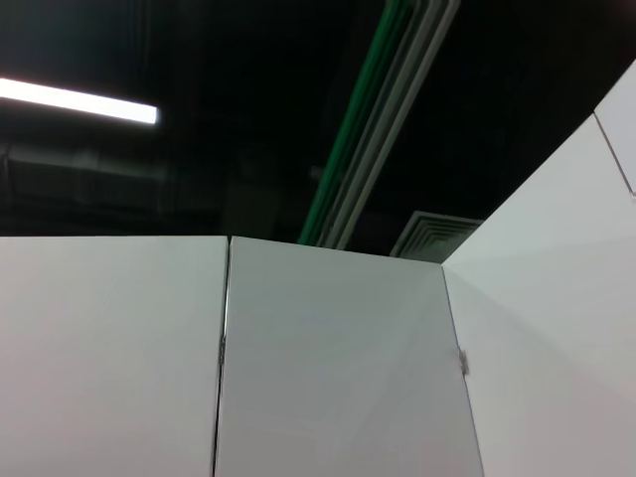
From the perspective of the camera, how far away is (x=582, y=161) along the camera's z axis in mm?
869

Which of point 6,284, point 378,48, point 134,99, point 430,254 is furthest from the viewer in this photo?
point 430,254

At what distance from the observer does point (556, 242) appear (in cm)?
87.8

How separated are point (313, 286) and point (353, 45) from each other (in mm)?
1878

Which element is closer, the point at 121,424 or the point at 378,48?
the point at 121,424

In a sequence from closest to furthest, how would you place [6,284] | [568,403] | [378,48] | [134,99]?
[568,403] < [6,284] < [378,48] < [134,99]

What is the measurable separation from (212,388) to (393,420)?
27.8 cm

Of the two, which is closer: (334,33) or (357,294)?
(357,294)

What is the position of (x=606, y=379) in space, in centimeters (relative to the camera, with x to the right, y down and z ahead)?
(34.4, 16.8, 74.0)

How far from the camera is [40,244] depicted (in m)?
0.992

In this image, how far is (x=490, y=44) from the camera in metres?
2.401

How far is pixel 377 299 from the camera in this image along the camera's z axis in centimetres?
105.7

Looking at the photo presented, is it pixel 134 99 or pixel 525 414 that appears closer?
pixel 525 414

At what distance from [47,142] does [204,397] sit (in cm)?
247.5

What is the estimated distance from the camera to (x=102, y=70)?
274.9 cm

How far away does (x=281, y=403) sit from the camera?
0.893 metres

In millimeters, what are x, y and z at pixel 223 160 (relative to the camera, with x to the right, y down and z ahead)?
(-524, -419, 3108)

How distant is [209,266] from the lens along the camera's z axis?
39.87 inches

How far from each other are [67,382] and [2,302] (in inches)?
6.86

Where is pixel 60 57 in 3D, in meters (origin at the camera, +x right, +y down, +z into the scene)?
(-1.172, -0.818, 2.695)

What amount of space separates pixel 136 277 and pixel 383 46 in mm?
1664

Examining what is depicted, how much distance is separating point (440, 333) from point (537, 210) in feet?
0.879

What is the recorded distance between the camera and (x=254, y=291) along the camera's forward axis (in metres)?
1.004
